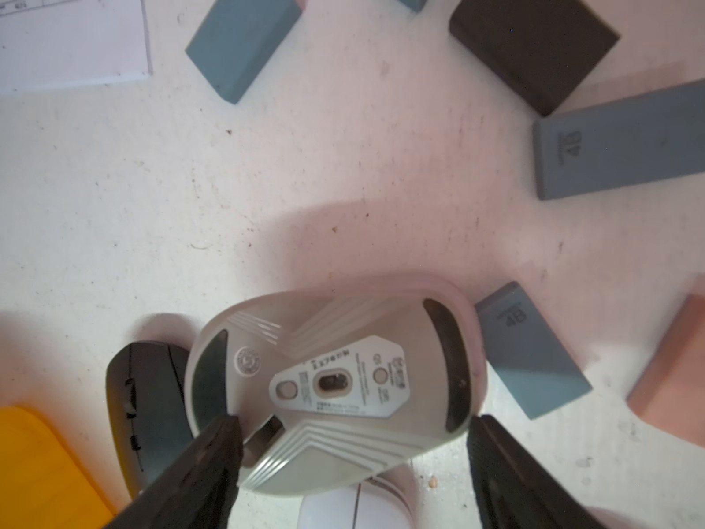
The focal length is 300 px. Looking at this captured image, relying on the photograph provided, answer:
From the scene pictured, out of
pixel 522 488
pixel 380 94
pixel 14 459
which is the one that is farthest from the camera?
pixel 14 459

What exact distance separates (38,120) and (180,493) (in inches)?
8.17

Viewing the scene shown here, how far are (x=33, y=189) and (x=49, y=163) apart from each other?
0.83 inches

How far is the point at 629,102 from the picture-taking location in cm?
9.3

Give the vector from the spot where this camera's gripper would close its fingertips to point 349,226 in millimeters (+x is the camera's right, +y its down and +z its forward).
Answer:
(-5, -66, 38)

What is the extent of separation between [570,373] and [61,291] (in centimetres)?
27.6

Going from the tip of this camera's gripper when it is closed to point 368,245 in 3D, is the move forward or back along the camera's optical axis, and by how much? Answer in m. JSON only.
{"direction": "forward", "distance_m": 0.037}

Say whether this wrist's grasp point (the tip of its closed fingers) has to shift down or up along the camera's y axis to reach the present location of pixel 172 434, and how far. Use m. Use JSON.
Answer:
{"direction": "down", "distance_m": 0.029}

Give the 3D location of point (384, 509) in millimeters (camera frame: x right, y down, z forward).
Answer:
(15, 107, 139)

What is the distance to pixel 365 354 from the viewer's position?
0.090 metres

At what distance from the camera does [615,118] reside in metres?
0.095

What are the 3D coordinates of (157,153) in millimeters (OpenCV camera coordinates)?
(-98, -52, 151)

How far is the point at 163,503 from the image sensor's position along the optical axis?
0.063m

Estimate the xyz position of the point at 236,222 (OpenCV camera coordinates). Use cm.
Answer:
(-5.7, -1.9, 14.7)

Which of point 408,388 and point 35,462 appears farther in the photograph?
point 35,462

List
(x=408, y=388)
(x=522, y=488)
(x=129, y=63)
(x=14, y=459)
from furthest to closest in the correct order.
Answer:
(x=14, y=459) → (x=129, y=63) → (x=408, y=388) → (x=522, y=488)

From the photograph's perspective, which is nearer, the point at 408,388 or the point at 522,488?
the point at 522,488

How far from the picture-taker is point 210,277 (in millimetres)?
157

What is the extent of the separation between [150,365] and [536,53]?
208 mm

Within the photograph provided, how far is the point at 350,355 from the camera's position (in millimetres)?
90

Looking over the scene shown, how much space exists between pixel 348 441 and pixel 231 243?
0.340ft

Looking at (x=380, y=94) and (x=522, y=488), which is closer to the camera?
(x=522, y=488)

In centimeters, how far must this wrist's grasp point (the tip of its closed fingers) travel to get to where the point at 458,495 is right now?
8.9

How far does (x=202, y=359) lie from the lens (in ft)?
0.328

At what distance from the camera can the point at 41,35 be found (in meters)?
0.154

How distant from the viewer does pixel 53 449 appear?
0.198m

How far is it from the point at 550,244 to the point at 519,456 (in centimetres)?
7.5
